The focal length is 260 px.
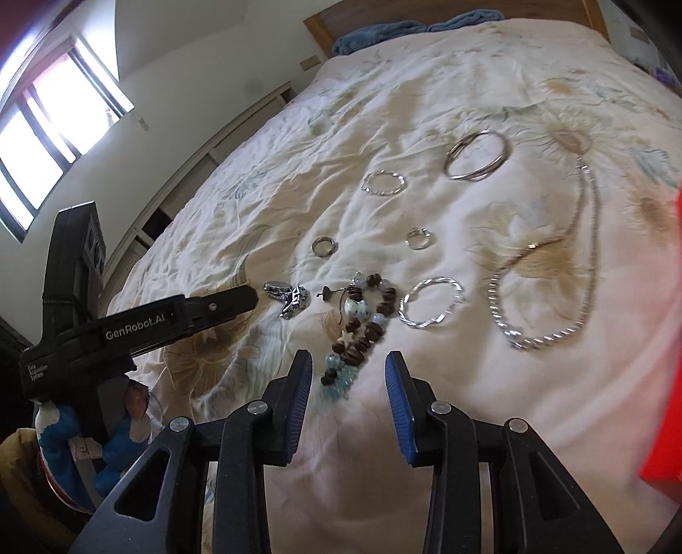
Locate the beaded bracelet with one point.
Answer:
(362, 320)

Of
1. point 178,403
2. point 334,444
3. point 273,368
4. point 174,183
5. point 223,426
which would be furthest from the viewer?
point 174,183

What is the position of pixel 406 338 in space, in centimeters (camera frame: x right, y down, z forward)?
(3.3, 2.7, 14.3)

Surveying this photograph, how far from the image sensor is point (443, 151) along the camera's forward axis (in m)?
0.226

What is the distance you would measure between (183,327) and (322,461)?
101 millimetres

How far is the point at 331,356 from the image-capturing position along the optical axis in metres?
0.161

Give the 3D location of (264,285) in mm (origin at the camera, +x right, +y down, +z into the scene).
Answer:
(-77, -5, 238)

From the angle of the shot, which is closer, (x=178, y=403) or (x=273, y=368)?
(x=273, y=368)

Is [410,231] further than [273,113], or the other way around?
[273,113]

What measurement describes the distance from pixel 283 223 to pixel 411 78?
1.313ft

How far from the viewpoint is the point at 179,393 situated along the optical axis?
0.661ft

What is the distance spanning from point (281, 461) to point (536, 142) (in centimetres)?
27.9

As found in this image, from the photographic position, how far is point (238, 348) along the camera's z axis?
206 millimetres

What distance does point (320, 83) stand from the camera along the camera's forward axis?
3.204 feet

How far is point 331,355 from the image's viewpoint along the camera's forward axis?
0.163 meters

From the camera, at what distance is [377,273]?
183 millimetres

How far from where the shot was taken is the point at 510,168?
0.162 m

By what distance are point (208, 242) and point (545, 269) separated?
38.3 cm
